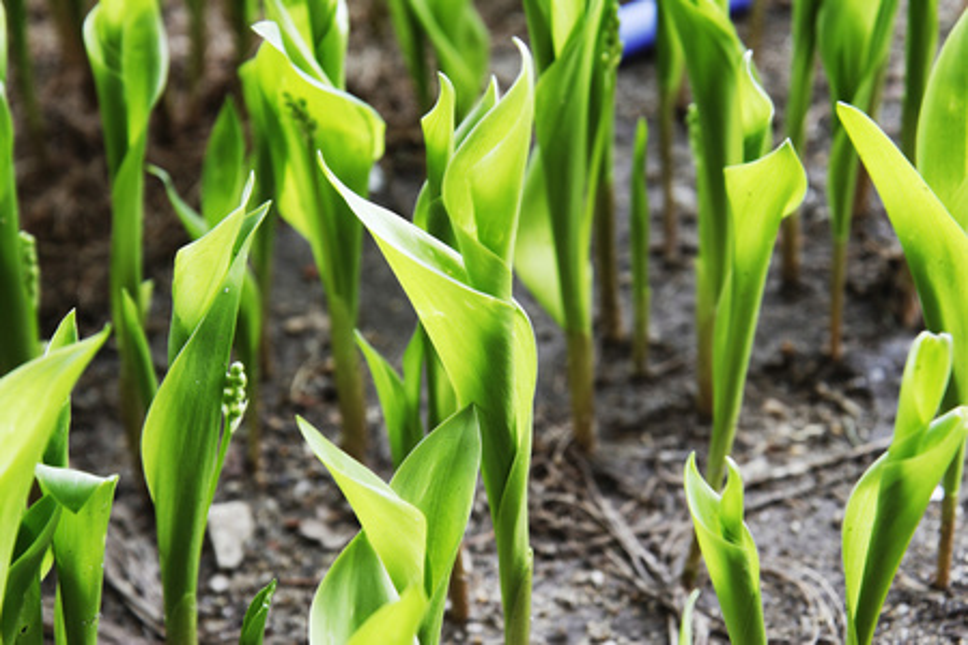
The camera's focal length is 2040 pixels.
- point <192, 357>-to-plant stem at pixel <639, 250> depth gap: 19.6 cm
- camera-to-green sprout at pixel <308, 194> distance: 68.6 cm
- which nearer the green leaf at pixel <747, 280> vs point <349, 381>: the green leaf at pixel <747, 280>
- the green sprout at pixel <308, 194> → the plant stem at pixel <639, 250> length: 13.6 cm
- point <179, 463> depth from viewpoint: 57.1 cm
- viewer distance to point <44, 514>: 55.8 cm
